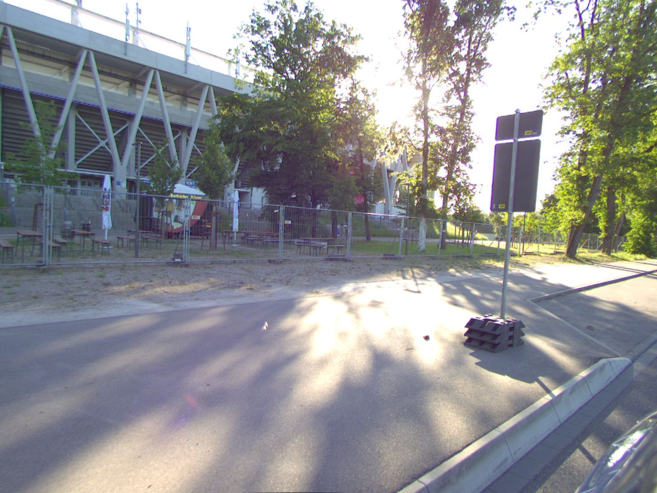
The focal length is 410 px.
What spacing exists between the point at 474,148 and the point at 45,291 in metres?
29.6

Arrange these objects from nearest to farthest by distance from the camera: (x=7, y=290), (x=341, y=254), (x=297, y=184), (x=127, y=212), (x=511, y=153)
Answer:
(x=511, y=153) < (x=7, y=290) < (x=341, y=254) < (x=297, y=184) < (x=127, y=212)

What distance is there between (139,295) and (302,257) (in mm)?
9938

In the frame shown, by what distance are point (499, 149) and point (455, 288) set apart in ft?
18.1

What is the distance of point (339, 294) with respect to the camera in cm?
863

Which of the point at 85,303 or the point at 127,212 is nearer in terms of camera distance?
the point at 85,303

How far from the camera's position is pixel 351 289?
9.48m

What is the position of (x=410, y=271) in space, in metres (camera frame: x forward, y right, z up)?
(13.62, 2.67, -0.79)

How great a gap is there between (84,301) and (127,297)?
2.38ft

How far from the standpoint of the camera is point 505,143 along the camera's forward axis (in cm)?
567

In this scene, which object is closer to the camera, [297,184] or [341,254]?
[341,254]

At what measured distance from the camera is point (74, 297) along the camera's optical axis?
259 inches

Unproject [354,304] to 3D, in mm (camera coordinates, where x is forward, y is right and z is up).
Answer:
(7566, 472, -1027)

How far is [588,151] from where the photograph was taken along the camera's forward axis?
97.0 feet

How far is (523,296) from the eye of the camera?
399 inches

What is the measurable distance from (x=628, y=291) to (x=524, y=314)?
712 cm

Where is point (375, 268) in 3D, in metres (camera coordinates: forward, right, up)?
(14.00, 1.55, -0.71)

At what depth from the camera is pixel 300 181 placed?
28860 millimetres

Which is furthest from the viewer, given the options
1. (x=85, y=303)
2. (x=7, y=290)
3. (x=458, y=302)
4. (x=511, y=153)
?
(x=458, y=302)

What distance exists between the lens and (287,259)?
615 inches

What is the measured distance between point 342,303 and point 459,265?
10858 millimetres

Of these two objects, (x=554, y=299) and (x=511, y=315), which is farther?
(x=554, y=299)

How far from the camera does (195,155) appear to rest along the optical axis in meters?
16.9
